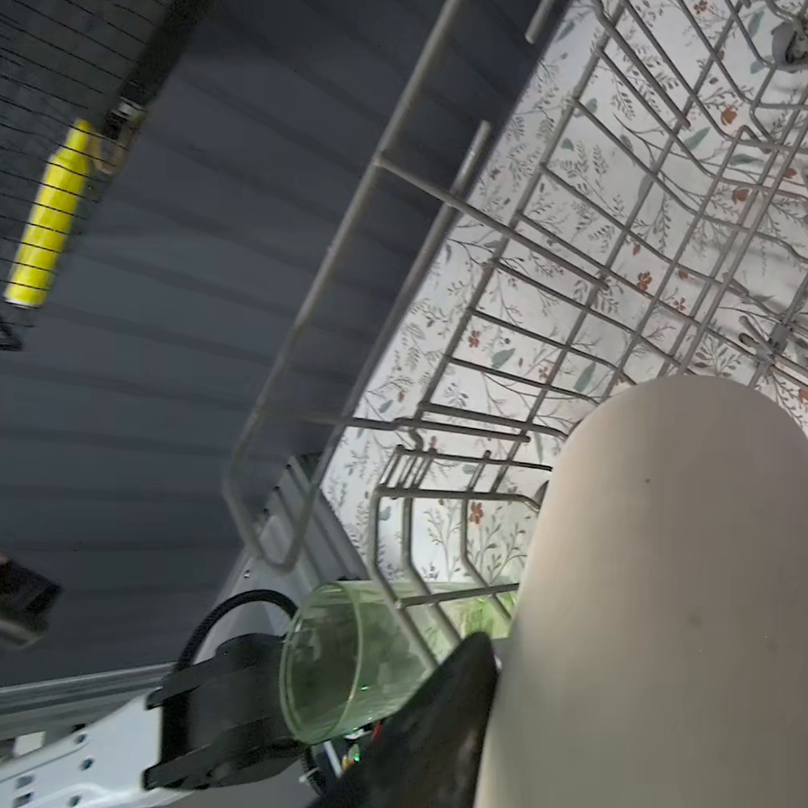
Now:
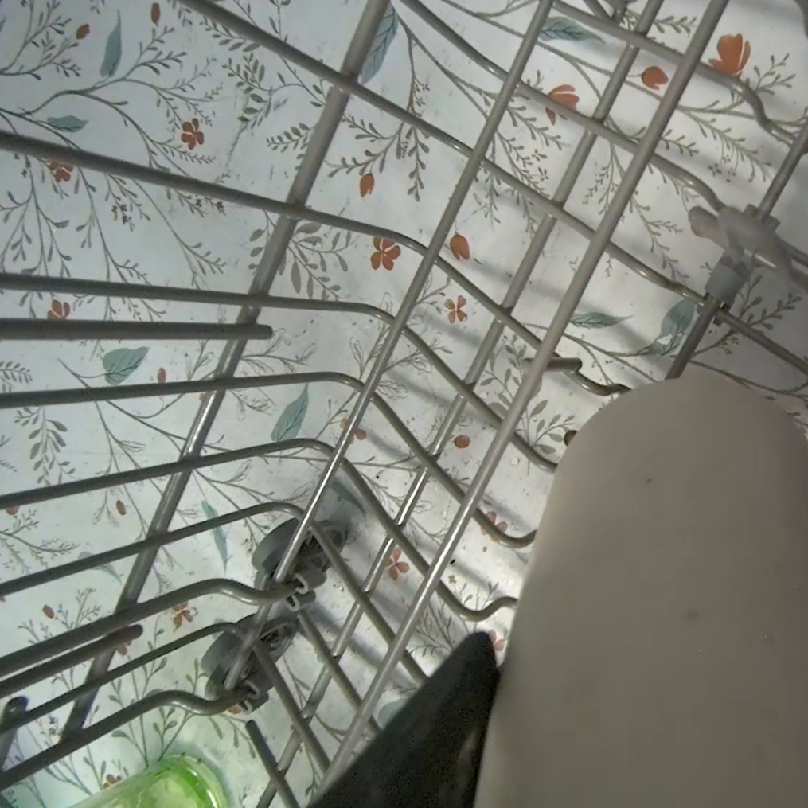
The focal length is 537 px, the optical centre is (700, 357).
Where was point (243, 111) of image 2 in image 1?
[578, 224]
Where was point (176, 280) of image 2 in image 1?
[533, 308]
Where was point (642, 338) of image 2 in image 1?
[784, 304]
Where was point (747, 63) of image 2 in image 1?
out of view
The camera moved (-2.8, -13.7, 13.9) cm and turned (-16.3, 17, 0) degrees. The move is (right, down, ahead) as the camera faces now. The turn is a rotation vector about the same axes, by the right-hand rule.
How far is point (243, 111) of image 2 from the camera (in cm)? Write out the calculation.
Match in image 1: (578, 224)
Lens distortion: small, but non-square pixels can throw off triangulation
Estimated depth ≈ 26.5 cm
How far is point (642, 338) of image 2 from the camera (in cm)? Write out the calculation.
Match in image 1: (784, 304)
Lens distortion: small
Without the rotation = (784, 304) rotated by (16.3, -17, 0) degrees = (623, 140)
Disparity in y = 140 − 338 = -198 px
Pixels from centre = 140 − 357 = -217 px
Depth = (focal length × move down − pixels from centre × move ahead) / disparity = (537 × (-13.7) − (-217) × 13.9) / (-198) = (-7356.9 − (-3016.3)) / (-198) = -4340.6 / (-198) = 21.9 cm
